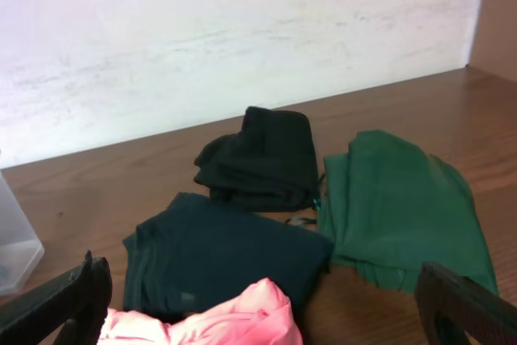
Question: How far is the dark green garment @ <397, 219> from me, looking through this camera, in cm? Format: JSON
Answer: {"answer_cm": 26.2}

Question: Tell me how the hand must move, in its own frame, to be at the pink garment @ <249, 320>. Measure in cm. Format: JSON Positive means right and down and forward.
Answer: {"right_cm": -0.9, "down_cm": 10.5, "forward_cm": 7.4}

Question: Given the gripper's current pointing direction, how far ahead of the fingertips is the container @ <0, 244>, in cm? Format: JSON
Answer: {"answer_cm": 18.3}

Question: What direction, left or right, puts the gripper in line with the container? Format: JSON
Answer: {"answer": "left"}

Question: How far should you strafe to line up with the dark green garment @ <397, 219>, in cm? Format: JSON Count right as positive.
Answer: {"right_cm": 11.4}

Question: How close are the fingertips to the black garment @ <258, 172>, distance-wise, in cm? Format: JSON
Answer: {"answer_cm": 25.2}

